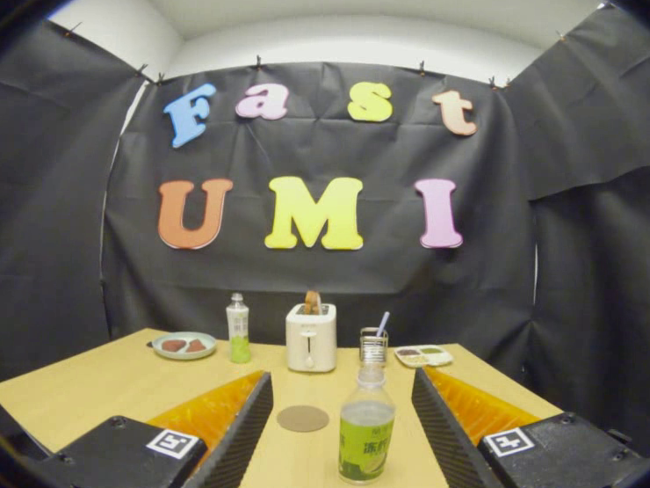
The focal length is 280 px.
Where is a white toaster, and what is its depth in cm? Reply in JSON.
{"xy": [311, 338], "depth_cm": 64.2}
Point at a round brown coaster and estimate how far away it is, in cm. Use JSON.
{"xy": [303, 418], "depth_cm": 41.6}
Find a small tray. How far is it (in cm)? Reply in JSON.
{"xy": [423, 355], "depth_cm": 73.5}
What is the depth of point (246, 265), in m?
0.924
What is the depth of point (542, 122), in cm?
79.5
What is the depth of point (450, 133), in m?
1.012
